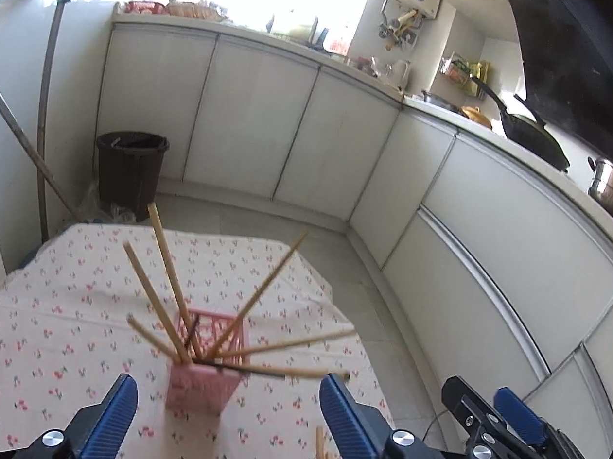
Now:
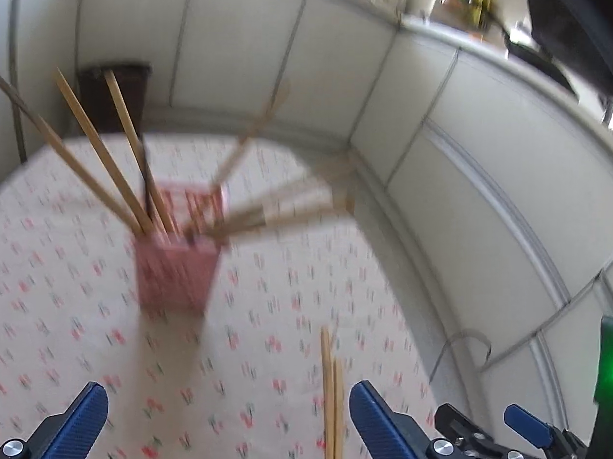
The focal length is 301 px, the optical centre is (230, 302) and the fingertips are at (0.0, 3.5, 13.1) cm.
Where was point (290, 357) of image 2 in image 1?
[290, 451]
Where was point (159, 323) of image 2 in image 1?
[182, 422]
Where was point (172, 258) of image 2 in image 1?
[201, 378]
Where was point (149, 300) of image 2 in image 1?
[175, 403]
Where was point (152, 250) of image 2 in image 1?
[185, 372]
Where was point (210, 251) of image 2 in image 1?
[233, 375]
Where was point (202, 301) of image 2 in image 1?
[220, 406]
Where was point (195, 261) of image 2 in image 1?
[219, 380]
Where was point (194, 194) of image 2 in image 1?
[219, 319]
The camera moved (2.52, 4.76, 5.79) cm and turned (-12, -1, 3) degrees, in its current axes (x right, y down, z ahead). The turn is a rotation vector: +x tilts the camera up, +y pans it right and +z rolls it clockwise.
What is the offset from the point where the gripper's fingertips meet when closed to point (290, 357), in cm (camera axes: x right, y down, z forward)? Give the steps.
Same point in image 1: (290, 451)
Lens distortion: too large to triangulate
Depth by eye ~ 29.1 cm
Right of the camera ~ 6.0 cm
Down from the camera ~ 5.4 cm
Offset = (right, down, depth) - fingertips = (6.0, 5.4, 29.1) - (0.0, 3.5, 13.1) = (6.0, 1.9, 16.0) cm
Would closing now pinch that exact spot? no
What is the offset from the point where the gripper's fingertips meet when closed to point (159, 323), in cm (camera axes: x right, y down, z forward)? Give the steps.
Same point in image 1: (182, 422)
Lens distortion: small
Without the rotation = (182, 422) rotated by (12, 1, -3) degrees = (194, 355)
Shift in x = 194 - 159 = 35 px
Pixels from centre = 194 - 230 = -36 px
Depth = (focal length * move right - pixels from centre * move ahead) / shift = (301 * 2.52 - (-36) * 5.79) / 35 = (758.52 - (-208.44)) / 35 = 966.96 / 35 = 27.6 cm
Right of the camera = (x - centre x) * depth / focal length = (159 - 230) * 27.6 / 301 = -6.5 cm
Down from the camera = (y - centre y) * depth / focal length = (323 - 302) * 27.6 / 301 = 1.9 cm
Offset = (right, down, depth) - fingertips = (-6.5, 1.9, 27.6) - (0.0, 3.5, 13.1) = (-6.5, -1.6, 14.5) cm
Would closing now pinch that exact spot? no
